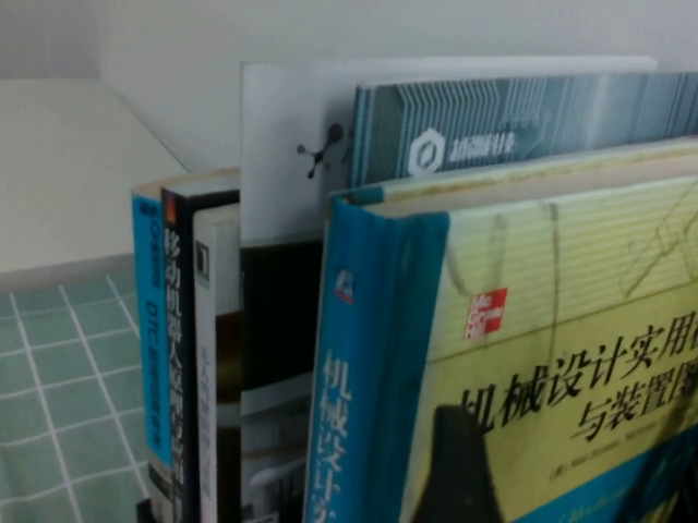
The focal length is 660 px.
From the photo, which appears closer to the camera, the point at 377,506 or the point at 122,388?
the point at 377,506

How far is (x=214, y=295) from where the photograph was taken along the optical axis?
0.645 feet

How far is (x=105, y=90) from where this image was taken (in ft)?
2.945

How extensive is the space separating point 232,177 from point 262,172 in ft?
0.119

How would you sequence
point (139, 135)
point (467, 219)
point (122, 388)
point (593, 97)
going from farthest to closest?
point (139, 135)
point (122, 388)
point (593, 97)
point (467, 219)

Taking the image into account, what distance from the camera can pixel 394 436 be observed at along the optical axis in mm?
166

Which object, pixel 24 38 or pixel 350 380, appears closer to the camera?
pixel 350 380

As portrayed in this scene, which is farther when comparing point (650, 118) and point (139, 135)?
point (139, 135)

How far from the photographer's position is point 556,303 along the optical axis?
0.181m

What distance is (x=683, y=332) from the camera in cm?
22.9

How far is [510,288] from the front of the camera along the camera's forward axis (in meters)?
0.167

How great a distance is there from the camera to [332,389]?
165 millimetres

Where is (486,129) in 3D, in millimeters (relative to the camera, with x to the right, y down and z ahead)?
(44, -42, 200)

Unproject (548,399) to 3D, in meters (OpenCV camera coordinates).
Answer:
(0.062, 0.039, 0.198)

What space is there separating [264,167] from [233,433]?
0.089m

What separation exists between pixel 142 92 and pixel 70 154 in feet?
0.404

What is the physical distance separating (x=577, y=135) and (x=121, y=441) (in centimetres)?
32.0

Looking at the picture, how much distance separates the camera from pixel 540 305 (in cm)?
17.7

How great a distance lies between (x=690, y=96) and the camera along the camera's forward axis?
248mm

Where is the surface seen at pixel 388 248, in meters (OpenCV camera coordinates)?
(0.011, -0.004, 0.143)

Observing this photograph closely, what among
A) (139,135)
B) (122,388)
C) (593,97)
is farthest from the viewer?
(139,135)

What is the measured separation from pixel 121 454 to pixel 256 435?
214 millimetres

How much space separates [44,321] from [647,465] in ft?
1.393
